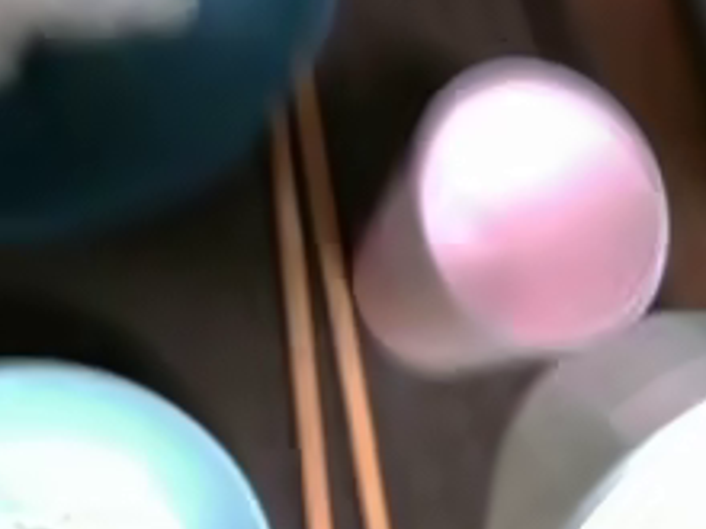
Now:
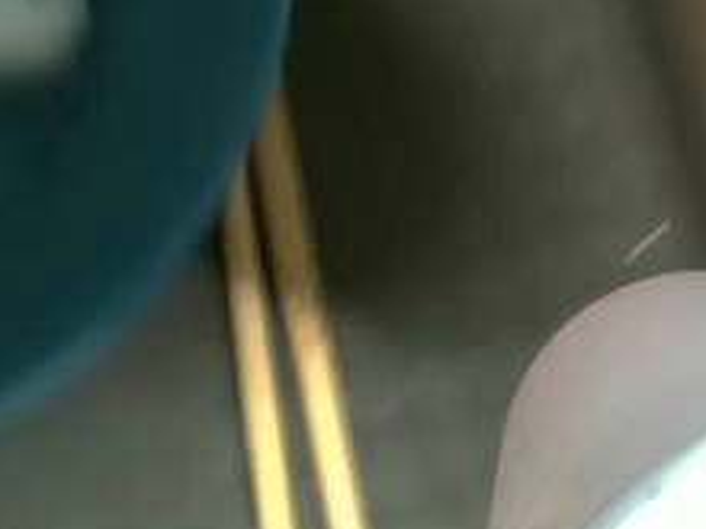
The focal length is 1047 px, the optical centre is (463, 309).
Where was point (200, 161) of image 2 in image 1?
[273, 80]
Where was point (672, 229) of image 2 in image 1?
hidden
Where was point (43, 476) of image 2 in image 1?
[149, 295]
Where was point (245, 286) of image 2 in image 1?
[285, 188]
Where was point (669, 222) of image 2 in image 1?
hidden
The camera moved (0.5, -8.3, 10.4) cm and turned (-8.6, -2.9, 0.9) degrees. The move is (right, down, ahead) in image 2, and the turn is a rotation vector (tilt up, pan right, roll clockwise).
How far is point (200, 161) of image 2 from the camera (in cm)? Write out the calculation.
In image 1: (273, 80)
Lens distortion: small
Corrected for the turn = (273, 80) rotated by (8.6, 2.9, -0.9) degrees = (315, -86)
Disparity in y = -86 - 161 = -247 px
Pixels from centre = -86 - 309 = -395 px
Depth = (focal length * move down - pixels from centre * move ahead) / disparity = (1047 * (-8.3) - (-395) * 10.4) / (-247) = (-8690.1 - (-4108)) / (-247) = -4582.1 / (-247) = 18.6 cm
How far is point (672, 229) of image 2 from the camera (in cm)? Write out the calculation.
In image 1: hidden, so can't triangulate
Depth: about 26.9 cm
